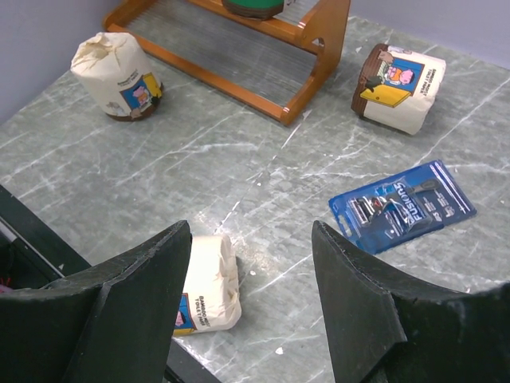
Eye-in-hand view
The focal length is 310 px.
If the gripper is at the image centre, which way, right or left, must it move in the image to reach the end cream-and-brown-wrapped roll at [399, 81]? Right.
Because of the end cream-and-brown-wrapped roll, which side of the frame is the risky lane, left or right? Right.
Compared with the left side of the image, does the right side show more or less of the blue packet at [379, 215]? More.
